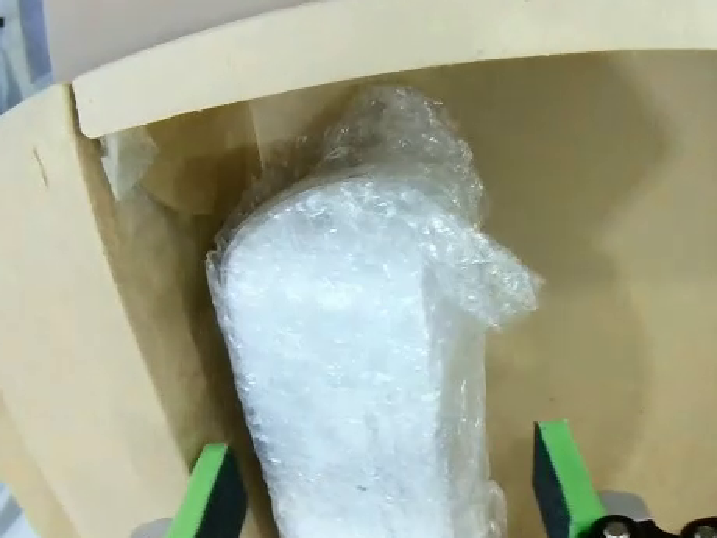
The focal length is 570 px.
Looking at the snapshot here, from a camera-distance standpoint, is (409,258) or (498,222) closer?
(409,258)

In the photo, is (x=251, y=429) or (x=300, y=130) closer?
(x=251, y=429)

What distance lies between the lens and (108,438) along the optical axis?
0.480 feet

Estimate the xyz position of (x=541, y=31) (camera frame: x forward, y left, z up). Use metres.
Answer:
(0.081, -0.028, 0.038)

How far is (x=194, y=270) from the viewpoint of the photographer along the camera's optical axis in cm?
14.4

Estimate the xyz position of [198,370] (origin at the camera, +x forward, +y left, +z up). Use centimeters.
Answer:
(14.2, 4.2, -2.6)

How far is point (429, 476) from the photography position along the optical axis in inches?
5.16

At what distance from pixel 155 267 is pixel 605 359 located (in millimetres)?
156

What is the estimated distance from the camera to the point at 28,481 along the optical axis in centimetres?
24.3

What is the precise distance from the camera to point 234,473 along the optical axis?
13.7cm

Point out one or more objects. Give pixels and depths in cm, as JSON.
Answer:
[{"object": "wrapped clock", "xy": [351, 379], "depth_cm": 12.1}]

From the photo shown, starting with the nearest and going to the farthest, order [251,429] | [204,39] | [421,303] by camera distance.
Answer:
[204,39] → [421,303] → [251,429]

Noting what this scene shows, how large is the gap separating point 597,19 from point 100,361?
0.13m

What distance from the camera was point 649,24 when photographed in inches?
3.00

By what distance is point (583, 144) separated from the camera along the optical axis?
0.17m

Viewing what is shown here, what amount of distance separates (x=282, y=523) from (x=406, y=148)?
107 mm

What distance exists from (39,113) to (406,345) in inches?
3.78

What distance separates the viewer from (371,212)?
0.11m
